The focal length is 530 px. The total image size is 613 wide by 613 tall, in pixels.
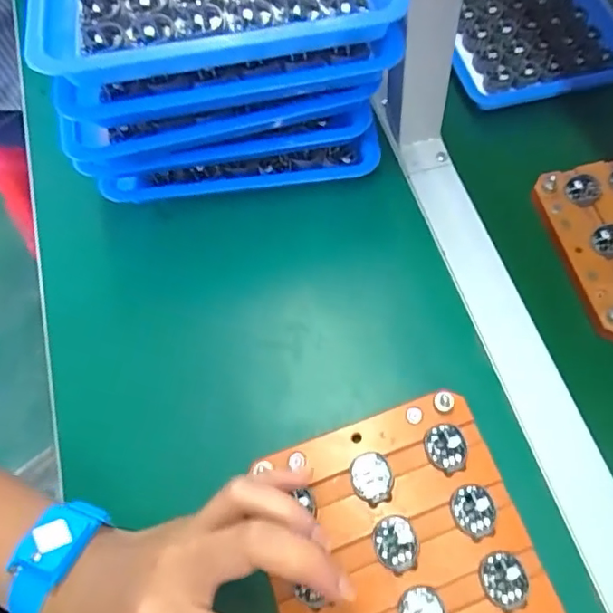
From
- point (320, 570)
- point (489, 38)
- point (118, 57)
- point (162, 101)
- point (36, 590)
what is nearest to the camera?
point (320, 570)

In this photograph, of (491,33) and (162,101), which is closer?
(162,101)

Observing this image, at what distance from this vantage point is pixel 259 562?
0.758ft

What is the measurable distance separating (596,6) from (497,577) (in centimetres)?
53.2

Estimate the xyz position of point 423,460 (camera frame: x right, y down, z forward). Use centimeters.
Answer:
(7.4, 9.6, 32.2)

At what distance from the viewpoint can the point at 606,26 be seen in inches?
19.15

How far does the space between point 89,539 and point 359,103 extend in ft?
1.039

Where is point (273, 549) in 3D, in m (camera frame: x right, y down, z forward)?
(-0.013, 0.105, 0.232)

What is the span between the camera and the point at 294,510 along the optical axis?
0.254m

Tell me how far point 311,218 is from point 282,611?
0.273 m

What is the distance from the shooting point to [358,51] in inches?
13.32

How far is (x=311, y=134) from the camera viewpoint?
0.392 metres

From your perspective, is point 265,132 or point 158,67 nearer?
point 158,67

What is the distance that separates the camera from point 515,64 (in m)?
0.486

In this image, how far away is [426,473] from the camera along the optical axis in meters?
0.317

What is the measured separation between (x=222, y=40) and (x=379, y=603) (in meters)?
0.329

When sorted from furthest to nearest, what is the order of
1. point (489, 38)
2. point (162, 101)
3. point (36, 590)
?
point (489, 38)
point (162, 101)
point (36, 590)

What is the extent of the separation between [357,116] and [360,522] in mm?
279

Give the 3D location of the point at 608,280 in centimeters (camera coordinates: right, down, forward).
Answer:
(22.7, -2.0, 37.0)

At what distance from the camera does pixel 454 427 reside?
0.324 metres

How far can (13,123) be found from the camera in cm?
86.7

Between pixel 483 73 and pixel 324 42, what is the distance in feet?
0.803

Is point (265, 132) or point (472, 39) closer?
point (265, 132)
